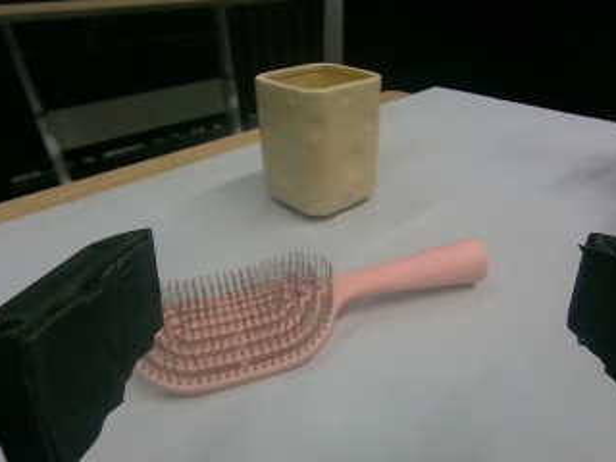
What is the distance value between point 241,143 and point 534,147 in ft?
1.233

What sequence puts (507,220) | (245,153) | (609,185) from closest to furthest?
(507,220), (609,185), (245,153)

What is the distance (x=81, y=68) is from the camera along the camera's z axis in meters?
1.612

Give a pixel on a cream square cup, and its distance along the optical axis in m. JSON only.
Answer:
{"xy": [318, 137], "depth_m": 0.317}

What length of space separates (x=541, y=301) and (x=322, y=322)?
0.486 ft

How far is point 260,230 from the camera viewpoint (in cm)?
35.5

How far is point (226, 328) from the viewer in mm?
241

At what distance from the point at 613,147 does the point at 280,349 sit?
0.478 m

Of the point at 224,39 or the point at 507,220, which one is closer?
the point at 507,220

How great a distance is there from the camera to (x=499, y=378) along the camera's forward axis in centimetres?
22.0

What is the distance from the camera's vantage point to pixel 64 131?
5.243ft

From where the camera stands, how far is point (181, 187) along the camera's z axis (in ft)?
1.402

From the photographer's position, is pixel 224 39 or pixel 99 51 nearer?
pixel 99 51

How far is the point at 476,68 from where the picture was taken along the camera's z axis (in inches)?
36.02

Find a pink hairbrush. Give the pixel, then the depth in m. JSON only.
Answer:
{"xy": [283, 307], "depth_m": 0.252}

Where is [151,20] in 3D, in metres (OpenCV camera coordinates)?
(-0.630, -0.849, 1.700)

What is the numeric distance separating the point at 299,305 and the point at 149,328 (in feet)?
0.546

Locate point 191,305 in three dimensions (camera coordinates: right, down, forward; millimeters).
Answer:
(-73, 47, 266)

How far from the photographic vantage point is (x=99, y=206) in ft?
1.308
